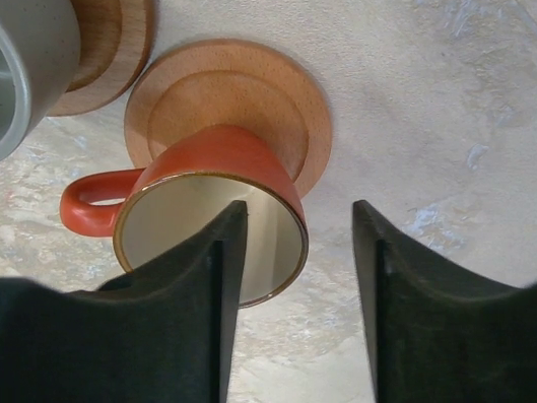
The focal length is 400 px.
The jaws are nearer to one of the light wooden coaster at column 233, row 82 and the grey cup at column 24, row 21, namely the light wooden coaster.
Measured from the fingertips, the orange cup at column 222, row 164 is 0.04 meters away.
